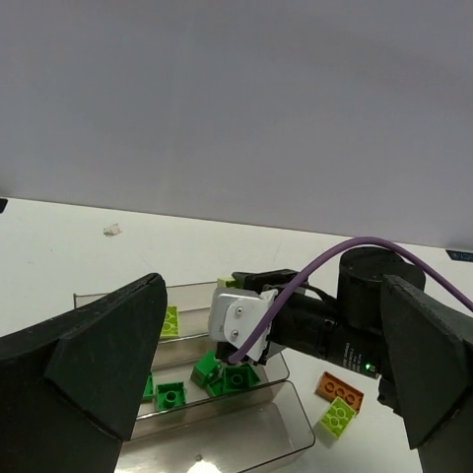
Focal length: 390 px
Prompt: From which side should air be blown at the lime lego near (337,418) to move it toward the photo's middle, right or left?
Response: Right

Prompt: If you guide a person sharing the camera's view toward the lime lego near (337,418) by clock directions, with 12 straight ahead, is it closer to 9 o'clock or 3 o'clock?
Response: 3 o'clock

